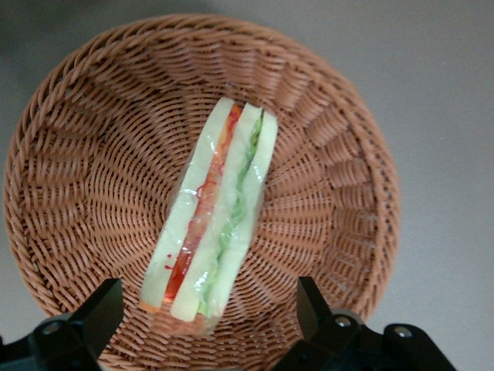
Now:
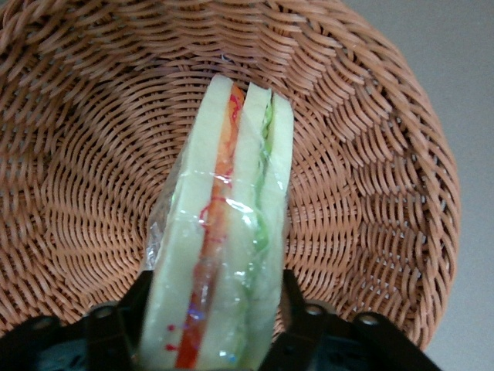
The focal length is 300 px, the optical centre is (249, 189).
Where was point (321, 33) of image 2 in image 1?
[296, 71]
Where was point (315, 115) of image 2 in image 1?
[297, 126]
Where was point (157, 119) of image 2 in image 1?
[177, 129]
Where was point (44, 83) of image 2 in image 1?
[95, 103]
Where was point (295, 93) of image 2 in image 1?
[281, 110]
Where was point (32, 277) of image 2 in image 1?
[76, 251]
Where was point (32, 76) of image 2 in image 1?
[88, 98]
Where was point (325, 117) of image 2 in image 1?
[304, 128]
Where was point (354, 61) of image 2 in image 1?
[320, 90]
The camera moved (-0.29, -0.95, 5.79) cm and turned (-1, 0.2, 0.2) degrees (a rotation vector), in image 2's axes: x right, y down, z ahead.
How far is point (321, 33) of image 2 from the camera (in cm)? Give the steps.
Same point in image 1: (296, 71)
Lens distortion: small
With the camera's turn undone = (296, 71) rotated by (1, -0.2, -0.2) degrees = (295, 65)
Parallax in y = 65 - 33 = 32 px
Pixels from centre = 65 - 189 = -124 px
Depth = (focal length * move down - pixels from centre * move ahead) / parallax = (300 * (-0.95) - (-124) * 5.79) / 32 = (-285 - (-717.96)) / 32 = 432.96 / 32 = 13.5 cm
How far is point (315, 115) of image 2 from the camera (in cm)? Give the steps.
Same point in image 1: (297, 126)
Lens distortion: small
With the camera's turn undone = (297, 126) rotated by (1, -0.2, -0.2) degrees = (296, 120)
Parallax in x = 296 - 315 = -19 px
Pixels from centre = 296 - 249 = 47 px
Depth = (focal length * move right - pixels from centre * move ahead) / parallax = (300 * (-0.29) - 47 * 5.79) / (-19) = (-87 - 272.13) / (-19) = -359.13 / (-19) = 18.9 cm
